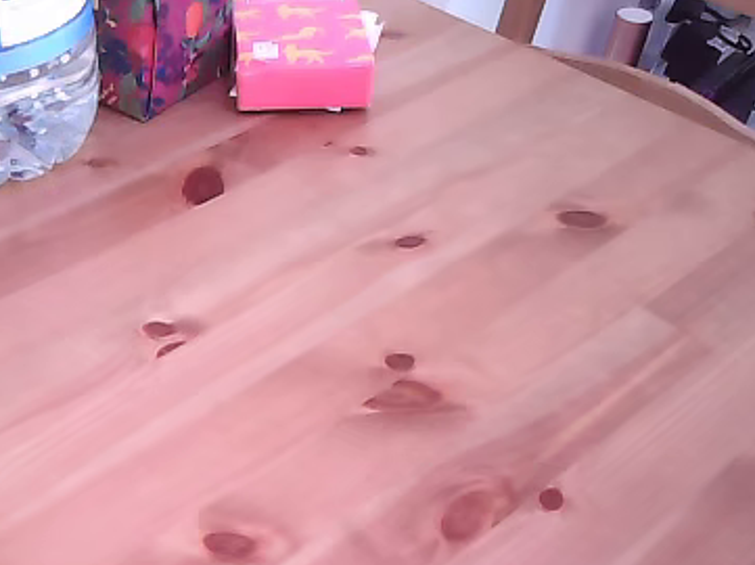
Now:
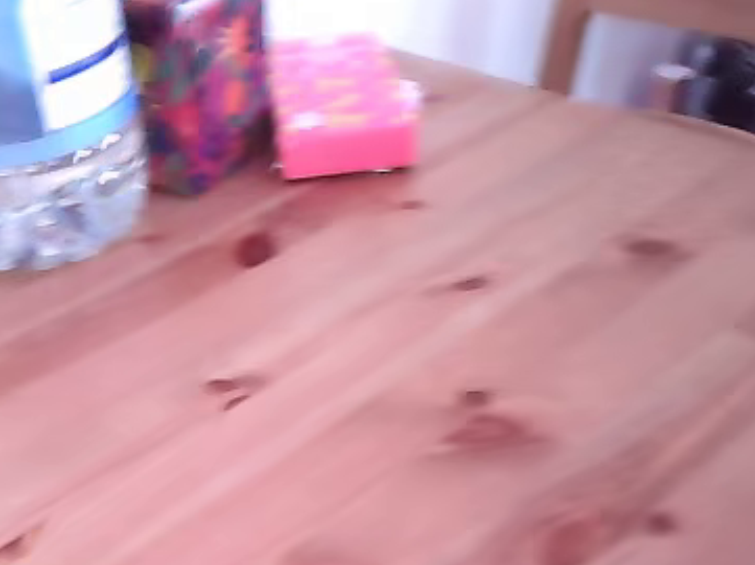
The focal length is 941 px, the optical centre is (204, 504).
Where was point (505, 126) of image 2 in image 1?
[460, 72]
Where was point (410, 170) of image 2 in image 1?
[363, 112]
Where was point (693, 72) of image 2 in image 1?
[654, 16]
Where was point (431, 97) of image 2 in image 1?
[390, 33]
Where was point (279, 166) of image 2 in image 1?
[235, 95]
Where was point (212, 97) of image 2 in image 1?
[171, 18]
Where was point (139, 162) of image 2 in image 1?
[91, 81]
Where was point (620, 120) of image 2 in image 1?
[571, 78]
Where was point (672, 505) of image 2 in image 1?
[564, 481]
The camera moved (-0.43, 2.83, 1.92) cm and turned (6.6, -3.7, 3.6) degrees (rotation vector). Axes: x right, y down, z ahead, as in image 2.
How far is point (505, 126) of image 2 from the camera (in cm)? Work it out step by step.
Match in image 1: (460, 72)
Lens distortion: small
Without the rotation = (460, 72) rotated by (-6.6, 3.7, -3.6) degrees = (489, 174)
Shift in y = 174 − 126 = 48 px
Pixels from centre = 174 − 504 = -330 px
Depth = (focal length × move down − pixels from centre × move ahead) ÷ shift = (941 × 2.83 − (-330) × 1.92) ÷ 48 = (2663.03 − (-633.6)) ÷ 48 = 3296.63 ÷ 48 = 68.7 cm
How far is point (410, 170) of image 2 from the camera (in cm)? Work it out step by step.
Match in image 1: (363, 112)
Lens distortion: small
Without the rotation = (363, 112) rotated by (-6.6, 3.7, -3.6) degrees = (397, 219)
Shift in y = 219 − 170 = 49 px
Pixels from centre = 219 − 504 = -285 px
Depth = (focal length × move down − pixels from centre × move ahead) ÷ shift = (941 × 2.83 − (-285) × 1.92) ÷ 49 = (2663.03 − (-547.2)) ÷ 49 = 3210.23 ÷ 49 = 65.5 cm
